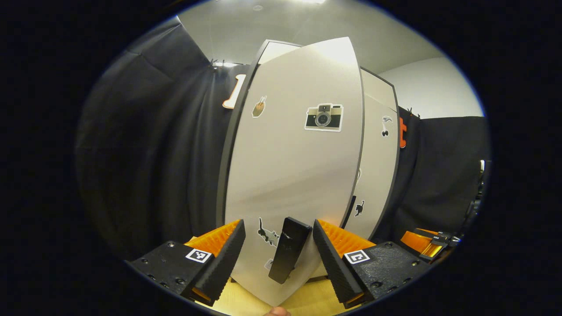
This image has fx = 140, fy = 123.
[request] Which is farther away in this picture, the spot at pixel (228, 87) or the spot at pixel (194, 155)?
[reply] The spot at pixel (228, 87).
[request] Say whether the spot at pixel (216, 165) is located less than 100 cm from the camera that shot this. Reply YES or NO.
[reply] YES.
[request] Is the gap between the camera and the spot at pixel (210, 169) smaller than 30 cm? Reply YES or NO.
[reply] NO.
